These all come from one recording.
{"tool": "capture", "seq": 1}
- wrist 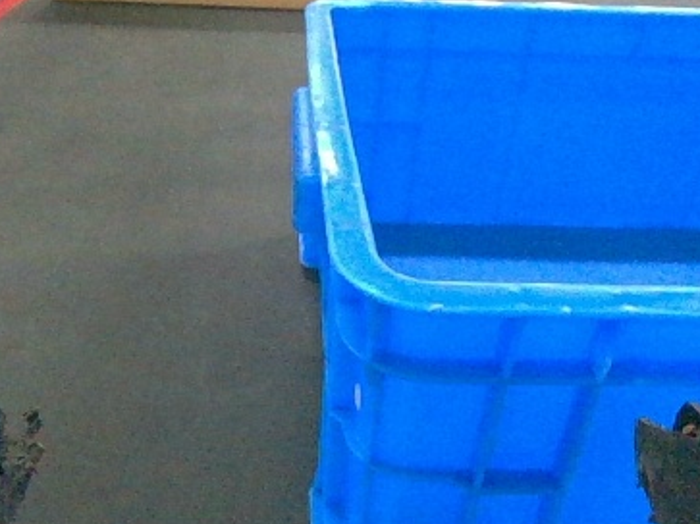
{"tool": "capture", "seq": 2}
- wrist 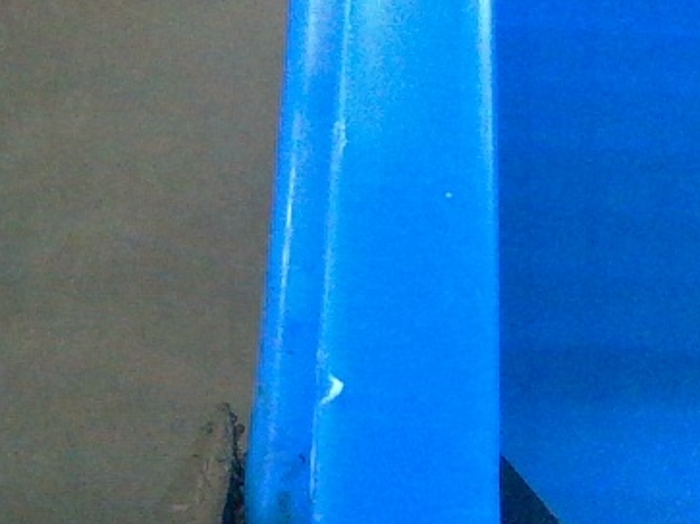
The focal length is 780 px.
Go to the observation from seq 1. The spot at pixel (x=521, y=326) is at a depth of twenty-three centimetres.
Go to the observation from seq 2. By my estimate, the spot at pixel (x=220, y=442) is nine centimetres from the camera.
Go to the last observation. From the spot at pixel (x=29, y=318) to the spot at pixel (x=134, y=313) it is seven centimetres.
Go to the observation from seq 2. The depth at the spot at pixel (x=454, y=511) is seven centimetres.
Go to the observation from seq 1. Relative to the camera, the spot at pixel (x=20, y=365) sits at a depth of forty-four centimetres.
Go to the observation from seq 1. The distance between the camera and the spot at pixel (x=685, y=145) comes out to fifty-six centimetres.
